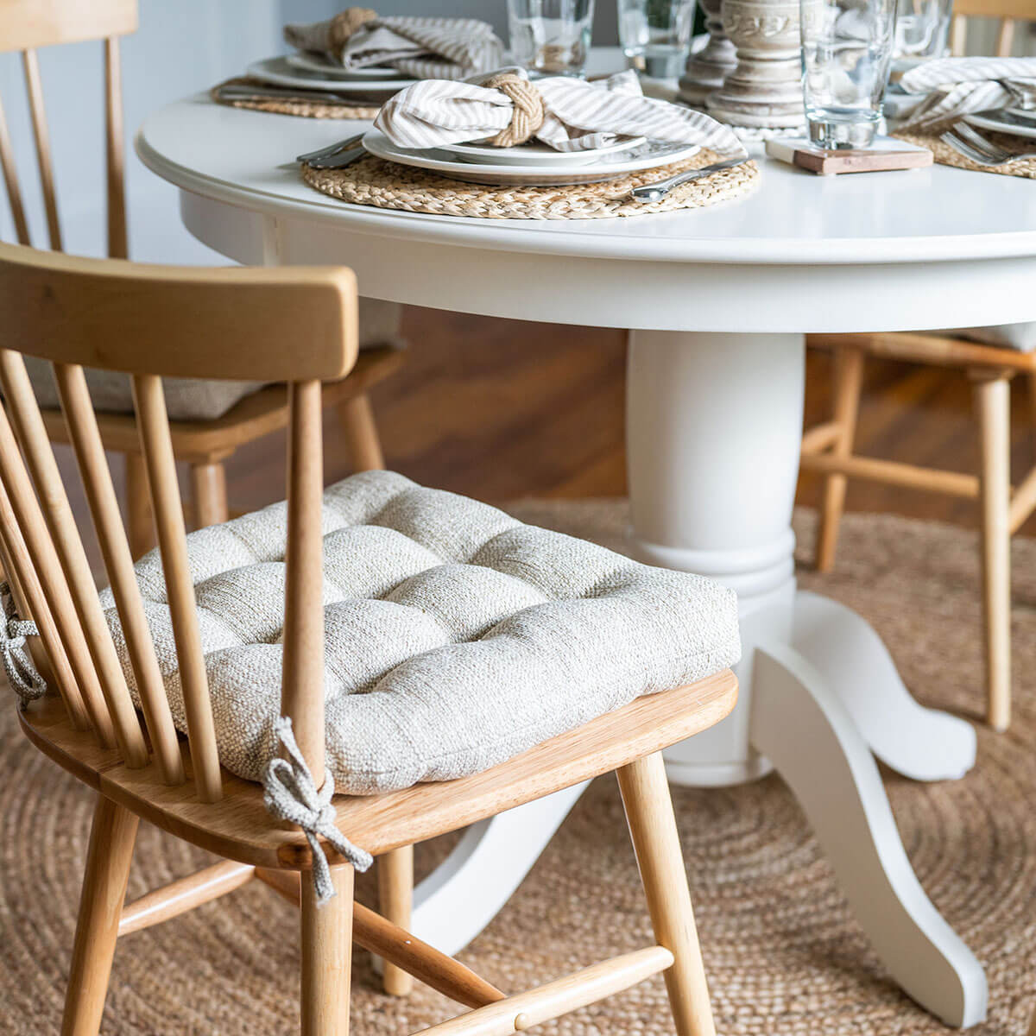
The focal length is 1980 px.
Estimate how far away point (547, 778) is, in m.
1.418
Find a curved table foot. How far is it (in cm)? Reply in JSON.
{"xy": [860, 829], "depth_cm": 196.8}
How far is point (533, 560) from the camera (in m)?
1.602
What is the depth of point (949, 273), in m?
1.520
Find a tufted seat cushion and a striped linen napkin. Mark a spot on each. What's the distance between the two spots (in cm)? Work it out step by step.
Tufted seat cushion: pixel (433, 632), depth ~ 150.5 cm
Striped linen napkin: pixel (545, 115), depth ~ 163.6 cm
Offset in the image plane ~ 42.8 cm
Depth offset = 163.6 - 150.5 = 13.1 cm
Straight-line distance = sqrt(offset in the image plane**2 + depth offset**2) = sqrt(42.8**2 + 13.1**2) = 44.8 cm
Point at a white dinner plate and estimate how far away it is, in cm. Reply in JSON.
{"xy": [528, 173], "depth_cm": 159.9}
